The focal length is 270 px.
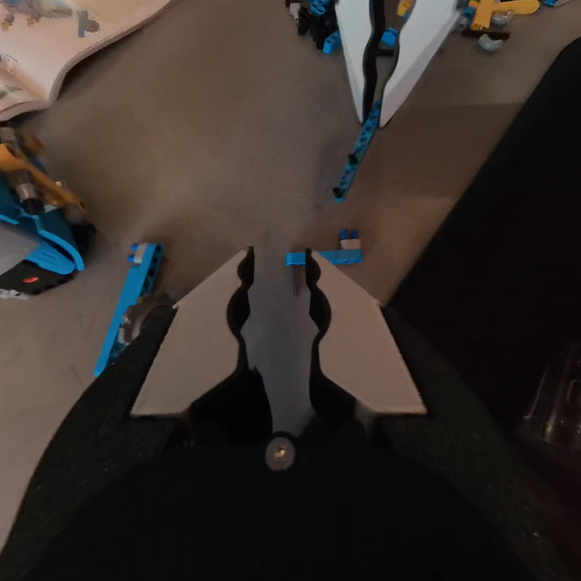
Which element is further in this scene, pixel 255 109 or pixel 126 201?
pixel 255 109

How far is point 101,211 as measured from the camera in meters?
0.189

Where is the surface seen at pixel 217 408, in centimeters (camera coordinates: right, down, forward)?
(-1.9, 2.9, 6.9)

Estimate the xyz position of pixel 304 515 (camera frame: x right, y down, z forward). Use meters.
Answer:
(0.002, 0.036, 0.046)

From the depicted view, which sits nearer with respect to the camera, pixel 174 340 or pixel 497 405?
pixel 174 340

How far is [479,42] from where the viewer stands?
24.8cm

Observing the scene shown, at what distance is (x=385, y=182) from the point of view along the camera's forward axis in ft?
0.709

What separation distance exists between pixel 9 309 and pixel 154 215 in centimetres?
10.8

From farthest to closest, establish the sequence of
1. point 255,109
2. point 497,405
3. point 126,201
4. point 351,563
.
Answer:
point 255,109, point 126,201, point 497,405, point 351,563

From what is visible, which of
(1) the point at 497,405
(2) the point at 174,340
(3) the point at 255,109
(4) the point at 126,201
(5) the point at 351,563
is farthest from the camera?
(3) the point at 255,109

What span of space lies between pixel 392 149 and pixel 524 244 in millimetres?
119

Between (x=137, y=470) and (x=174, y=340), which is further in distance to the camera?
(x=174, y=340)

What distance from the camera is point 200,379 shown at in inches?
2.77

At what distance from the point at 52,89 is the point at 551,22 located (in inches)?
18.18

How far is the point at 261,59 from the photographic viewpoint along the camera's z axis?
227 mm

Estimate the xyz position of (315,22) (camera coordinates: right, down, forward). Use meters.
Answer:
(0.021, -0.239, 0.230)

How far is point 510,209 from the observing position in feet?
0.654

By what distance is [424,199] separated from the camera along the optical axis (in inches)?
8.51

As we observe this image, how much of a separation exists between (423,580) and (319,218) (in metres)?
0.190

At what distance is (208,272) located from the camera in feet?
0.621

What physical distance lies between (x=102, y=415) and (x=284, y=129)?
0.739 feet

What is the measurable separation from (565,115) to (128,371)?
34.6cm

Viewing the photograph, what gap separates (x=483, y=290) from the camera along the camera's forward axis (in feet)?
0.608
